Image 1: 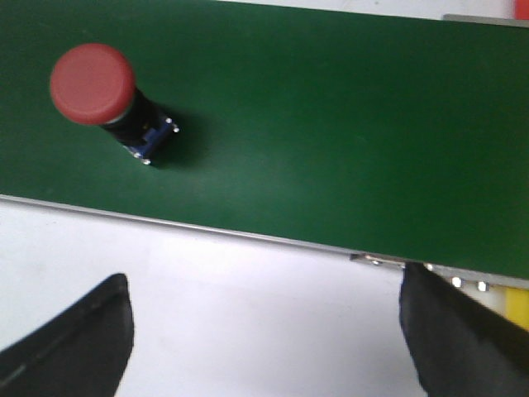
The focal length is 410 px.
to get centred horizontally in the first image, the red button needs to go right.
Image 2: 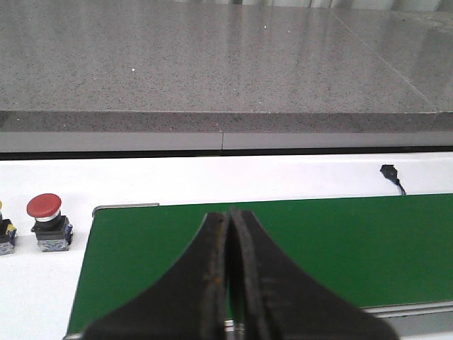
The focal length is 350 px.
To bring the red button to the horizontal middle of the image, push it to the right.
